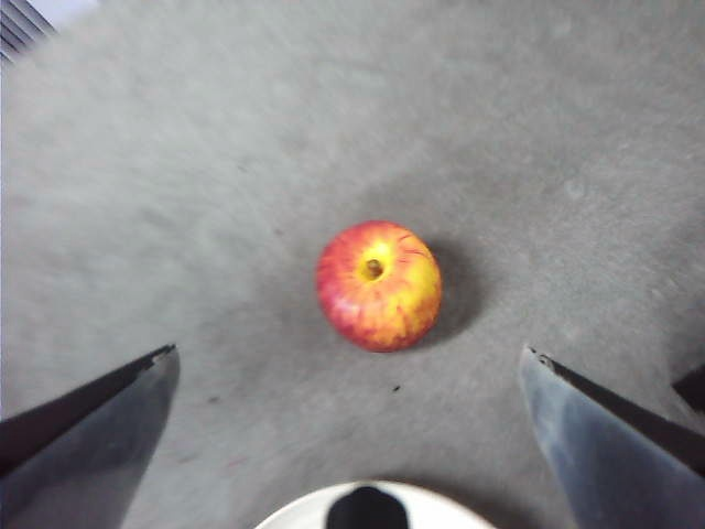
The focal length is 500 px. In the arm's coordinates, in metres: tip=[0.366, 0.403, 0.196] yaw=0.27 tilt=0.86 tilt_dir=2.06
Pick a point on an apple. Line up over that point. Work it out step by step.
Apple: pixel (380, 284)
Where the gripper would land: (429, 440)
Error right in the picture: about -0.014 m
Error up in the picture: about 0.068 m
Picture right, in the arm's axes = (cos(yaw), sin(yaw)) = (cos(0.27), sin(0.27)) = (0.964, 0.267)
Picture up, in the arm's axes = (-sin(yaw), cos(yaw)) = (-0.267, 0.964)
Move = error right * picture right + error up * picture up = -0.014 * (0.964, 0.267) + 0.068 * (-0.267, 0.964) = (-0.032, 0.062) m
Target = tip + move = (0.366, 0.403) + (-0.032, 0.062) = (0.334, 0.465) m
Distance to move = sqrt((-0.032)^2 + 0.062^2) = 0.070 m
Lined up already (within 0.02 m)? 0.070 >= 0.02, so no
